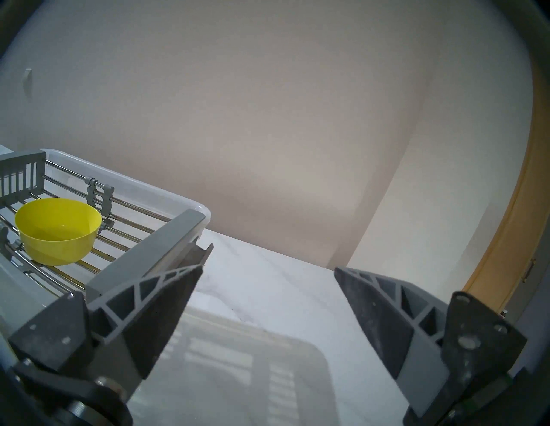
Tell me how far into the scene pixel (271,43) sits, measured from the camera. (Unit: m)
0.834 m
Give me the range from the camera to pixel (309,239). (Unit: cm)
114.3 cm
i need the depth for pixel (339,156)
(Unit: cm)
101.2 cm
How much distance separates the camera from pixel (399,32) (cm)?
81.6 cm
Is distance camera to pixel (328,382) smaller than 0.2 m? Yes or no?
no
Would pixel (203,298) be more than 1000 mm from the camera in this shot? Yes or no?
no
